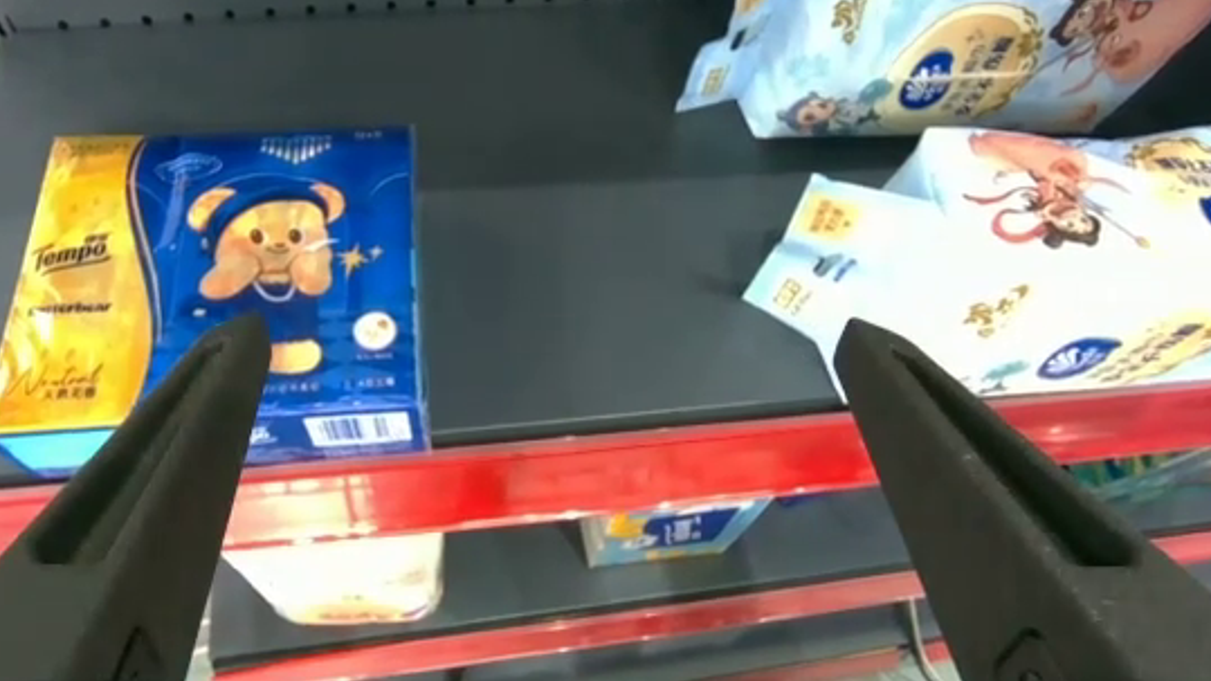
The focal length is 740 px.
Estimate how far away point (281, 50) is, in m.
0.456
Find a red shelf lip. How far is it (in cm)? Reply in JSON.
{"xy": [565, 477], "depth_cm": 32.8}
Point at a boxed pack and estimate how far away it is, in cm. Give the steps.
Position in the image: (196, 230)
Edges: (12, 308), (414, 287)
Apparent size = sqrt((414 - 12)^2 + (308 - 287)^2) = 403 px
Real size: about 15.9 cm
Depth = focal length * real size / apparent size = 740 * 15.9 / 403 = 29.2 cm
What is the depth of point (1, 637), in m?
0.068
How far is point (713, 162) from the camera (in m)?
0.411
